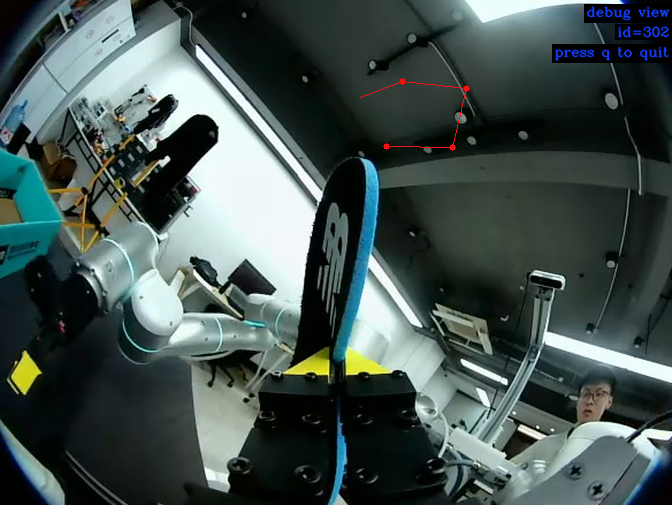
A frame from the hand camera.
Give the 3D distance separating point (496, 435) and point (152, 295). 2.7ft.
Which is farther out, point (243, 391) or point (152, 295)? Point (243, 391).
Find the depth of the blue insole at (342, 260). 0.4ft.
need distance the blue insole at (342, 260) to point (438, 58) 7.6ft.
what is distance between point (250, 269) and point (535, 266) 11.9ft.
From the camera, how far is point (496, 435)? 1.3ft.
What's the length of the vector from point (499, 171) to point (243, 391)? 11.4ft.
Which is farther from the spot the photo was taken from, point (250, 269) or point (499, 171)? Point (250, 269).
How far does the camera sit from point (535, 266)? 7.4ft.
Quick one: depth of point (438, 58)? 4.8ft.
